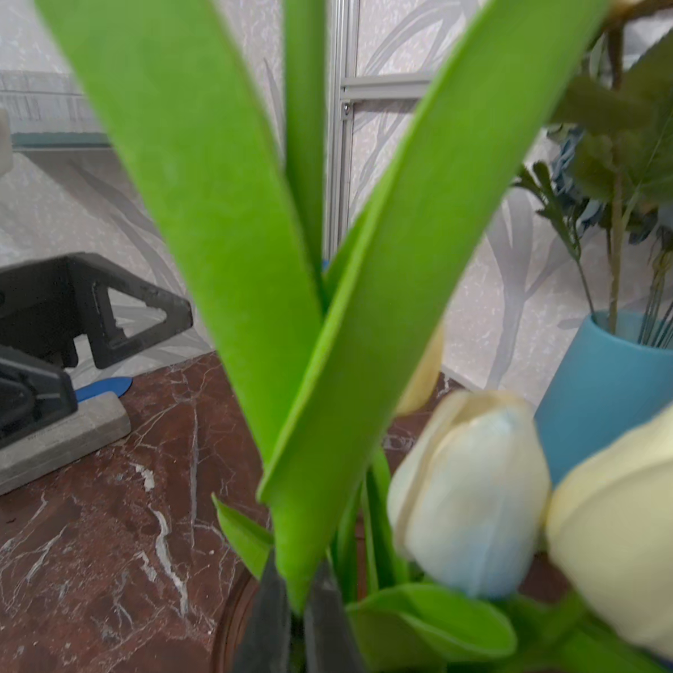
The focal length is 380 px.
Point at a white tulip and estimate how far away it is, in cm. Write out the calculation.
Location: (468, 489)
Edge pixels: (445, 586), (494, 391)
Span in the image = √((494 − 445)² + (586 − 391)²) = 201 px
Physical span ≈ 4.1 cm
Depth = focal length × physical span ÷ span in the image = 380 × 4.1 ÷ 201 = 7.8 cm
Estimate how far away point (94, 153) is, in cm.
56.6
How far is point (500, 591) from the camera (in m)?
0.081
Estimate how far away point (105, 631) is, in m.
0.330
